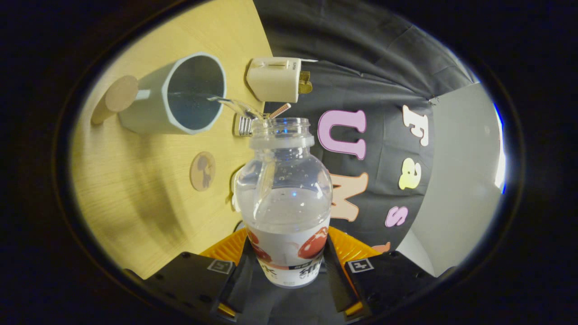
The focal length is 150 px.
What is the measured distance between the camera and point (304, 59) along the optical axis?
68.8 centimetres

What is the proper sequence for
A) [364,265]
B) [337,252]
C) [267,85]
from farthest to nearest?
[267,85] > [337,252] > [364,265]

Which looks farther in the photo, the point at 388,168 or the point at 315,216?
the point at 388,168

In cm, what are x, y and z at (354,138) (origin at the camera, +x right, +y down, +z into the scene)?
(37.0, -20.2, 80.9)

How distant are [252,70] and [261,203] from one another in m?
0.444

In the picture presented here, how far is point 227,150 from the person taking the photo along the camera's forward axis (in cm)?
37.2

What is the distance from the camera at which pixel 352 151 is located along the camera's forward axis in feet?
2.676

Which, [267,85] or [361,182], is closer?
[267,85]

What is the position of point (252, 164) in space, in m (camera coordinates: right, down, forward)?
(-0.026, -0.003, 0.094)

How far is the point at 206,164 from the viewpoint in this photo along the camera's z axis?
0.897 ft

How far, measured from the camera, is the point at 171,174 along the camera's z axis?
0.567ft

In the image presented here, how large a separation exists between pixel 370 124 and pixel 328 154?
36.4 cm

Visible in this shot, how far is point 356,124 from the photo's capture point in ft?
2.623

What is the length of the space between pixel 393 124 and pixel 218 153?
1.035m

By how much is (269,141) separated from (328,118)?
2.650 ft

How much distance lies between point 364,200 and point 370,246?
21.33 inches

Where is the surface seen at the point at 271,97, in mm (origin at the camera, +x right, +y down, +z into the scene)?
(-80, -307, 502)

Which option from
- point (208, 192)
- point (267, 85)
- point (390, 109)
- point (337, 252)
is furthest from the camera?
point (390, 109)

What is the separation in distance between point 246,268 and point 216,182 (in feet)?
0.988

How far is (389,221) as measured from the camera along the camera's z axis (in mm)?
907

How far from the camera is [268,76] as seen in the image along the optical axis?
0.346m

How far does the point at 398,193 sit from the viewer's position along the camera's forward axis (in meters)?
0.869
